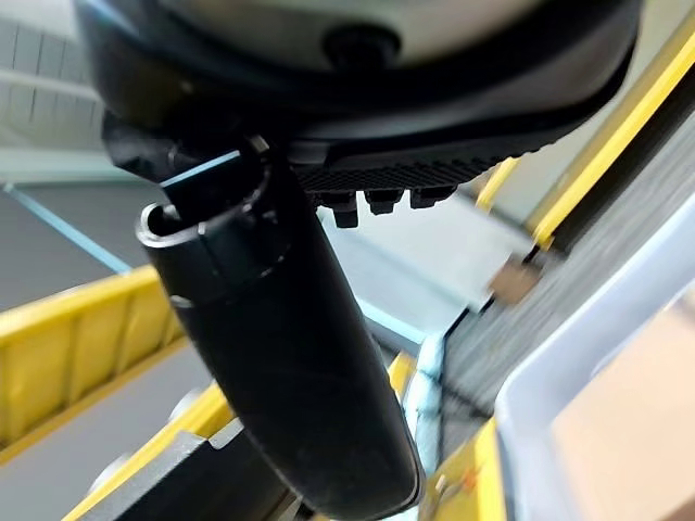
What depth does the camera see the spot at pixel 280,413 at? Round it.
Answer: 3 inches.
What depth does the camera see the spot at pixel 262,346 at? Round it.
Answer: 3 inches.
What depth does the camera see the spot at pixel 136,488 at? Round it.
Answer: 5 inches.
What depth does the camera see the spot at pixel 506,102 at? Round it.
Answer: 2 inches.
What depth does the camera see the spot at pixel 467,163 at? Round it.
Answer: 3 inches.
